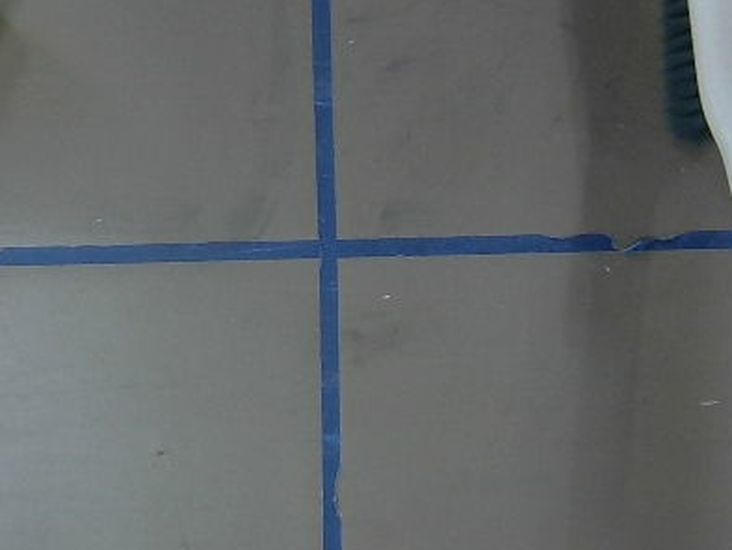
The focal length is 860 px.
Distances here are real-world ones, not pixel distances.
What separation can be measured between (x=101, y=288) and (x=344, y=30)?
188 millimetres

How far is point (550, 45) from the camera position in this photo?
46.0 centimetres

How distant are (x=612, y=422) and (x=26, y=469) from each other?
321mm

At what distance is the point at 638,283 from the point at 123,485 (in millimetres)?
300

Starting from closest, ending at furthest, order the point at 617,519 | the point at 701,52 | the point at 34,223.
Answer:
the point at 701,52 < the point at 34,223 < the point at 617,519

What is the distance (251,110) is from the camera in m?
0.449

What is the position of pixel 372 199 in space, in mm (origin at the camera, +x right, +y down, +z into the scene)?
(3, -40, 459)

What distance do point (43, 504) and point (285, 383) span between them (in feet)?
0.486

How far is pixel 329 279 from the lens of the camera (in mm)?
461

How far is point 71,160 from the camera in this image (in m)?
0.444

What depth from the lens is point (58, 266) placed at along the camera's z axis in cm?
44.8

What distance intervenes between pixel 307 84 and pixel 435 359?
162mm

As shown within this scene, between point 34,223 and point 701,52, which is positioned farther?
point 34,223

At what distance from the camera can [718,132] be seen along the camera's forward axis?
1.384 feet

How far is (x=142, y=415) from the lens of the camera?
45.9 centimetres

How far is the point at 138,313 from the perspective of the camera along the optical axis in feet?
1.489

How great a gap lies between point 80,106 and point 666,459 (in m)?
0.370

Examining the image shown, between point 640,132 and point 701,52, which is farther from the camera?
point 640,132

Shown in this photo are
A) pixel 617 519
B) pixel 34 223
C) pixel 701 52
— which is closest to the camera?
pixel 701 52

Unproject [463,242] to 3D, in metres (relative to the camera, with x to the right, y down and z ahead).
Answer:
(0.052, -0.017, 0.465)

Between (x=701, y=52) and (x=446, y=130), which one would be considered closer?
(x=701, y=52)

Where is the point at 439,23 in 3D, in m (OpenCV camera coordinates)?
(0.038, -0.132, 0.453)

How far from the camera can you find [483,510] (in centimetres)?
48.0
